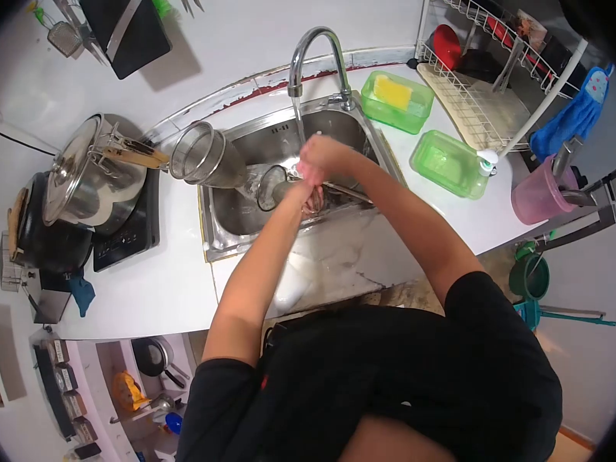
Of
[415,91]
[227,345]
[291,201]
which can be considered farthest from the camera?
[415,91]

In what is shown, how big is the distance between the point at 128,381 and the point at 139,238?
116.3cm

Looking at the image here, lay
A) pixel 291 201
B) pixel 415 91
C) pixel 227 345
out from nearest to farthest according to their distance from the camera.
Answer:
pixel 227 345
pixel 291 201
pixel 415 91

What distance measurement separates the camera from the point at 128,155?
378mm

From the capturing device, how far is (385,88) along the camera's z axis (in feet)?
1.586

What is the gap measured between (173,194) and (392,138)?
579 millimetres

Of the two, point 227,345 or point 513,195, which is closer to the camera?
point 227,345

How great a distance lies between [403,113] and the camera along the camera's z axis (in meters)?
0.492

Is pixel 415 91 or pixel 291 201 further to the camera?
pixel 415 91

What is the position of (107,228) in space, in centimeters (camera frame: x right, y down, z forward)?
(-57.6, -1.8, 50.0)

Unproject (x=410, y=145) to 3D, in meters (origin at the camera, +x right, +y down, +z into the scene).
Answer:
(0.238, -0.201, 0.487)

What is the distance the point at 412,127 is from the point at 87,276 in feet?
3.756

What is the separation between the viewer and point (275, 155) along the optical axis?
78.2 cm

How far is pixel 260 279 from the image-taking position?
1.063 feet

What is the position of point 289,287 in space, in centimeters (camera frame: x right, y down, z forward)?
(-3.6, 11.0, 45.0)

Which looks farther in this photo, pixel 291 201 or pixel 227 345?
pixel 291 201

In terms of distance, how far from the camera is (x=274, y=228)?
37.3cm

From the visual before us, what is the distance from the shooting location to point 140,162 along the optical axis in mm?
405

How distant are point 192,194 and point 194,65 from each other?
0.344 metres

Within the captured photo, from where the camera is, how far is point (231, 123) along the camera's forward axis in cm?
58.2

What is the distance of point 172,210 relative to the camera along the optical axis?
0.548m

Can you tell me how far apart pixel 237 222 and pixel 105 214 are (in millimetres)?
427

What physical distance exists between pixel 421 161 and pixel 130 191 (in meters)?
0.703
